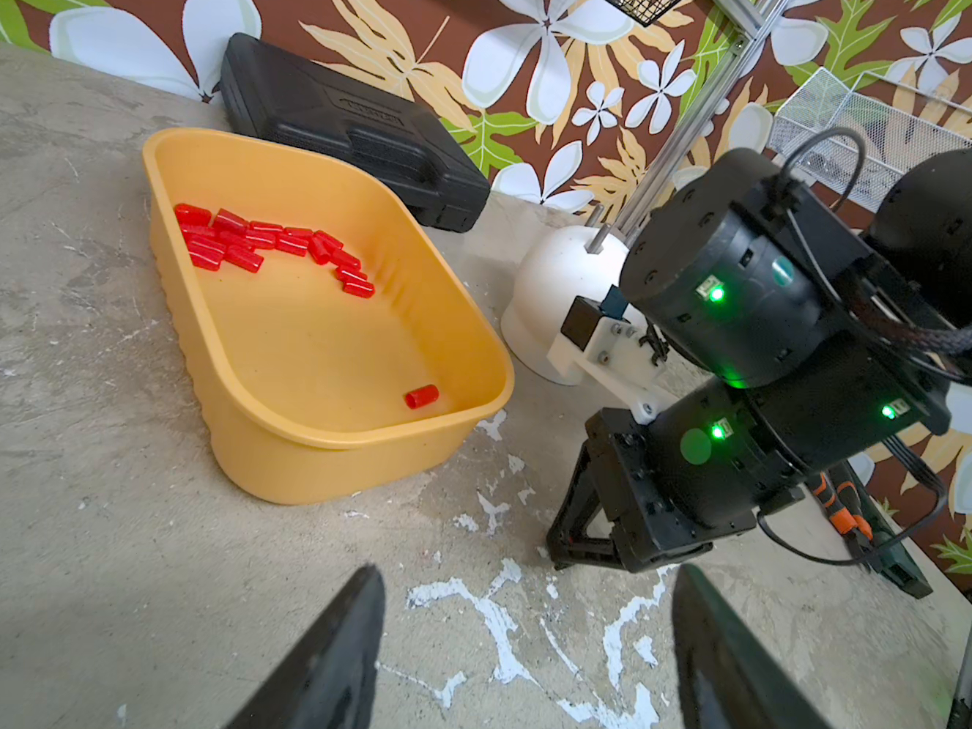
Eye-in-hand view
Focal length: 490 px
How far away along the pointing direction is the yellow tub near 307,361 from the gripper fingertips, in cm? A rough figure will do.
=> 20 cm
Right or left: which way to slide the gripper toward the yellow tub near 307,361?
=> left
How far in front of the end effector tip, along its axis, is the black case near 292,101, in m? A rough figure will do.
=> 0.39 m
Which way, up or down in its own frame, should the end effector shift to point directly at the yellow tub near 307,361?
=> down
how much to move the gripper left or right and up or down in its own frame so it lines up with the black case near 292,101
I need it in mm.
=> left by 208 mm and up by 50 mm
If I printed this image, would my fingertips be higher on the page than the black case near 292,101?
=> no
